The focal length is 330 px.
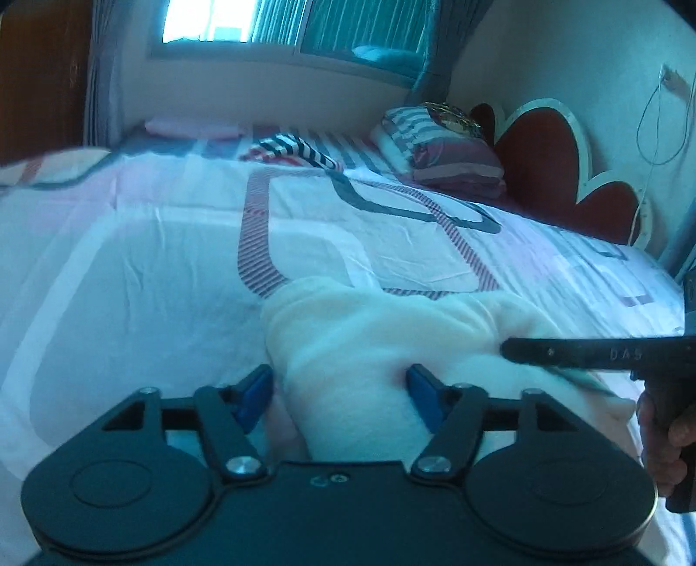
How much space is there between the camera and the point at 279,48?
139.1cm

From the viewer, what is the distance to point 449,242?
36.2 cm

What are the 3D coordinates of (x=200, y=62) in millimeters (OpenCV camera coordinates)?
(-762, -1264, 1303)

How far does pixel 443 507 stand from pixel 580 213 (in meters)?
1.54

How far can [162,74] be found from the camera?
1267 millimetres

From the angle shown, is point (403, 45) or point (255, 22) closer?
point (255, 22)

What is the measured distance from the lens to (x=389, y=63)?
5.515 feet

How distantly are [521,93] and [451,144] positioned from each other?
0.78 meters

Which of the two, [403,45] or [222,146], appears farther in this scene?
[403,45]

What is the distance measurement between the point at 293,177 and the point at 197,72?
158.0 centimetres

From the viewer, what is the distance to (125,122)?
1.35m

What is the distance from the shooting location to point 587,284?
1.348ft

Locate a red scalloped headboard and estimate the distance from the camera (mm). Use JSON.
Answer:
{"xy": [547, 160], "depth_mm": 1258}

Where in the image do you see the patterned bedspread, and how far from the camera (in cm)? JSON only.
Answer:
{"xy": [131, 270], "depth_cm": 20.8}

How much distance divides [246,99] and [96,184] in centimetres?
157.5

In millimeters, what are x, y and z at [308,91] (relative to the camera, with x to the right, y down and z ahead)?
(-184, -1158, 1576)

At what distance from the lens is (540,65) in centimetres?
123.6

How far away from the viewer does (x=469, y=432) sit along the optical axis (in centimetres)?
7.3

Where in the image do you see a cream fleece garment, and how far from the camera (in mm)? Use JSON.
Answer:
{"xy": [390, 336], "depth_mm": 161}

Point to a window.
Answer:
(282, 25)
